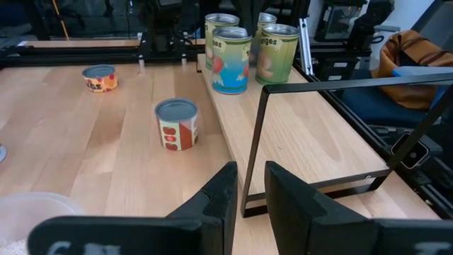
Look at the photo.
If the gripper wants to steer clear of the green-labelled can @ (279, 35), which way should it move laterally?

Left.

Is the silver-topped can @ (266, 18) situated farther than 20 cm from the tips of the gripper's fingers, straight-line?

Yep.

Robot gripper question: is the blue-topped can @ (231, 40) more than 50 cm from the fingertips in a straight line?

Nope.

